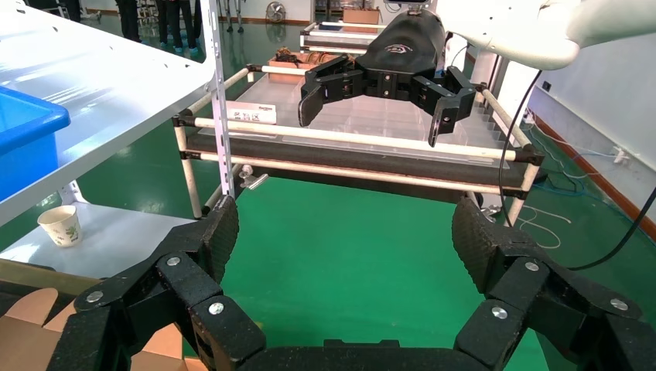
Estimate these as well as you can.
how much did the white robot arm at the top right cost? Can't tell the arm's price from a photo.
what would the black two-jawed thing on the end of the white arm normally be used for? gripping and picking up objects
I'd like the distance from the camera to pixel (33, 172). I need it in millimetres. Looks like 318 mm.
Quick one: depth of pixel (339, 71) (millimetres)? The depth is 323 mm.
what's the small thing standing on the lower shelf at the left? a paper cup
